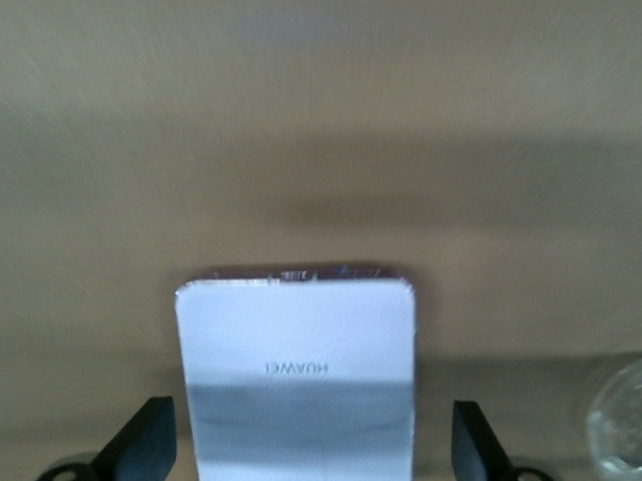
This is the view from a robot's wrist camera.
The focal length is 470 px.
The pale rectangle located at (295,391) — depth? In inches, please. A rough figure will do. 6 inches.
From where this photo was taken, how far away is point (287,71)? In inches, please. A rough figure will do. 6 inches.
So how far away from us is point (536,156) in this picture? In inches, please. A rough figure will do. 6 inches.
How much distance separates the camera from point (255,203)? In inches, please. A rough figure will do. 6 inches.
